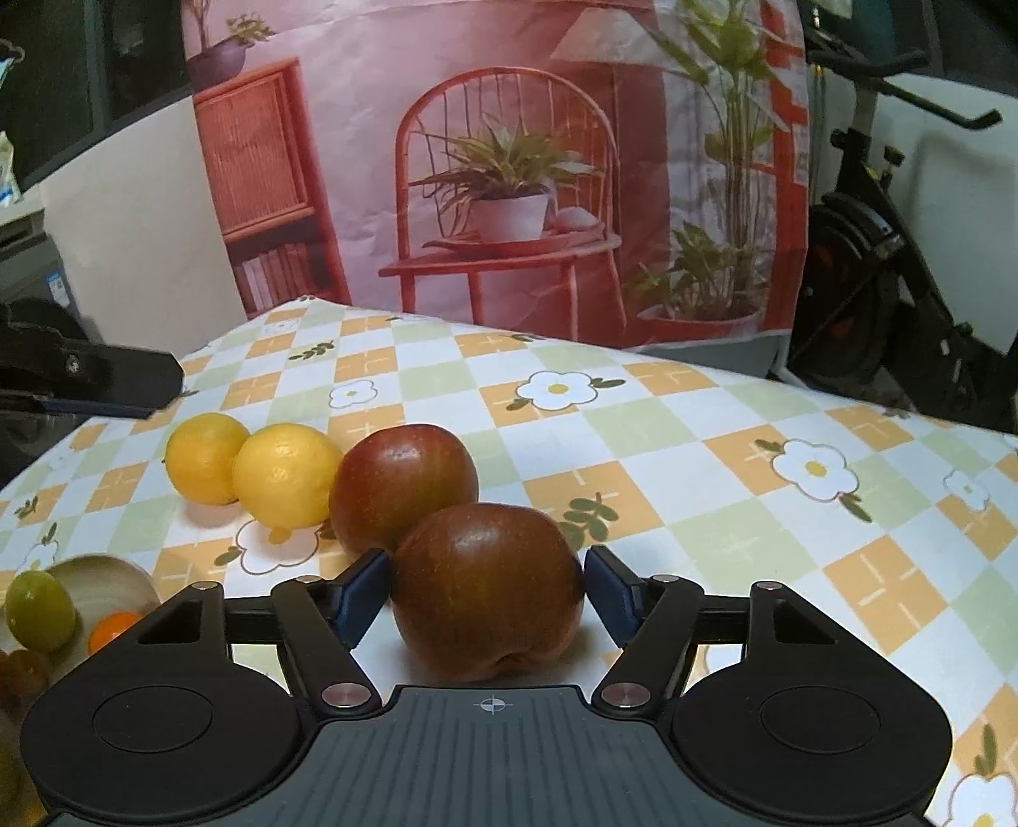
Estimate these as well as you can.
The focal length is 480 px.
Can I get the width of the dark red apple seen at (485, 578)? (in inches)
2.2 in.

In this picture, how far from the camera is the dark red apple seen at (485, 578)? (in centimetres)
12.2 cm.

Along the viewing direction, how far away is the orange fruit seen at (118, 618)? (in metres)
0.148 m.

